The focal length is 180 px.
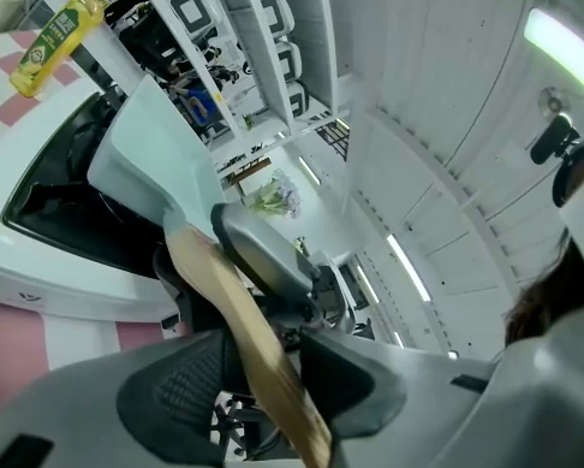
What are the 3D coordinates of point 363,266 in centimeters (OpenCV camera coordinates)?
(201.1, 88.9, 496.0)

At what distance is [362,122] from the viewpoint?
7.677 ft

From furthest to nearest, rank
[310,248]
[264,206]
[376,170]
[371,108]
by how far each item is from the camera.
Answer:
[310,248], [376,170], [371,108], [264,206]

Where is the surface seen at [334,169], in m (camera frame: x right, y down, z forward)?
(1.057, -1.576, 4.324)

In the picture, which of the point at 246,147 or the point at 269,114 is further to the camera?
the point at 269,114

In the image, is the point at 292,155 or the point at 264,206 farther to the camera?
the point at 292,155

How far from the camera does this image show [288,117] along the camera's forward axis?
4.205ft

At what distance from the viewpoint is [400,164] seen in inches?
95.92

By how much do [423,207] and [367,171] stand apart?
1307mm

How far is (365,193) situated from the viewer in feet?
12.47

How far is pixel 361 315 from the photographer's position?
4813 millimetres

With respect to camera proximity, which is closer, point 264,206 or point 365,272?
point 264,206

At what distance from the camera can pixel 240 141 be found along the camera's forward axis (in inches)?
49.69

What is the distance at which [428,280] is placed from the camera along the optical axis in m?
2.87

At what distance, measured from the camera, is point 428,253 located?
8.721 ft

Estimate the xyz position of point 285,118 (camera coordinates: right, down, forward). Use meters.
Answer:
(-0.030, -0.933, 1.339)

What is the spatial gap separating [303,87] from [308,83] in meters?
0.32

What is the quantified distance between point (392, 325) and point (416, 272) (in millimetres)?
2656

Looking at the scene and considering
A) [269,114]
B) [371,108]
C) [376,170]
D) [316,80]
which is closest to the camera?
[316,80]

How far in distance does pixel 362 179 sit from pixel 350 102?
1.80m

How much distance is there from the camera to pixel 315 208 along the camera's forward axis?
4937 mm

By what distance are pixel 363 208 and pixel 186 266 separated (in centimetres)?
416.5

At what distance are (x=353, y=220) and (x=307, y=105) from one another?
383.0 centimetres
